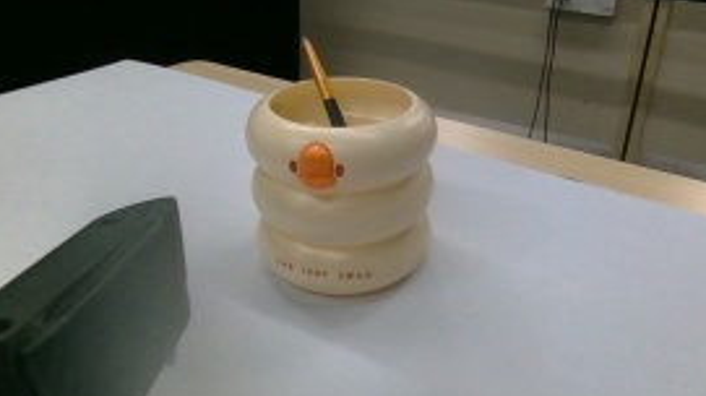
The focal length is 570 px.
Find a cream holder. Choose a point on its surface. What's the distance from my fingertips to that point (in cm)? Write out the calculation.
Where the fingertips would meet: pixel (450, 211), depth: about 11.2 cm
Cream holder: pixel (342, 178), depth: about 27.0 cm
Forward = object depth - fingertip depth = 27.0 - 11.2 = 15.8 cm
Right of the fingertips: about -3.9 cm
Down from the fingertips: about -0.6 cm
Straight-line distance = sqrt(forward^2 + right^2 + down^2) = sqrt(15.8^2 + (-3.9)^2 + (-0.6)^2) = 16.3 cm
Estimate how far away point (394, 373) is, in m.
0.265
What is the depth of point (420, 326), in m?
0.294
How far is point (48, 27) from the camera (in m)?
1.235
